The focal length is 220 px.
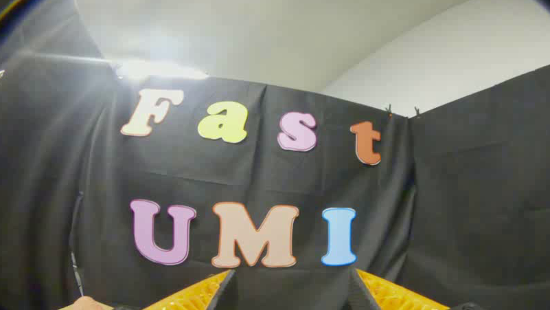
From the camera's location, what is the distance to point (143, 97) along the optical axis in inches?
40.28

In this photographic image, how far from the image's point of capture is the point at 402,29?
4.917 feet

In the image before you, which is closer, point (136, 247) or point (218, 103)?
point (136, 247)

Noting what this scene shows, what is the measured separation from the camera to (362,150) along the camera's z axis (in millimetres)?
1053

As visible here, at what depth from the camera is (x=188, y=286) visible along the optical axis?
0.727 m

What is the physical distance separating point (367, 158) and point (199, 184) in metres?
0.789

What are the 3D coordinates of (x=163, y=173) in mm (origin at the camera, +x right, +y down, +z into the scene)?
(-486, 77, 896)

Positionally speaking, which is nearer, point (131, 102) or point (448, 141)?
point (448, 141)

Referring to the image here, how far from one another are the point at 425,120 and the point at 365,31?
1339 mm

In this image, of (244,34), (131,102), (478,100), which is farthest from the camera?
(244,34)

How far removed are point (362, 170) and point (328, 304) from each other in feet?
2.436

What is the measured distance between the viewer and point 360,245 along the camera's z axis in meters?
0.895

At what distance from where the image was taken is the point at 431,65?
3.529 feet

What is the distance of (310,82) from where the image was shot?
2.725 metres

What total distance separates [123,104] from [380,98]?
1731 mm

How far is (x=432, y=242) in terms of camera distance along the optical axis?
0.765 metres

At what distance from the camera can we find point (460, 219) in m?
0.665

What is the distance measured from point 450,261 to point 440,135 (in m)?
0.683

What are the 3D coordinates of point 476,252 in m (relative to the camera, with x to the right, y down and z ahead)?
(0.776, 0.406, 0.526)

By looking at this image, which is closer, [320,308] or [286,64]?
[320,308]

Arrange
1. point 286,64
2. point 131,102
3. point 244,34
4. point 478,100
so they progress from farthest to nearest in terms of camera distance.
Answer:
1. point 286,64
2. point 244,34
3. point 131,102
4. point 478,100

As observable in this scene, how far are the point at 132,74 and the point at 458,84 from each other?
5.998 feet

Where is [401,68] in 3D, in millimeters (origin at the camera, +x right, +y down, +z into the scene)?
(907, -783, 1384)
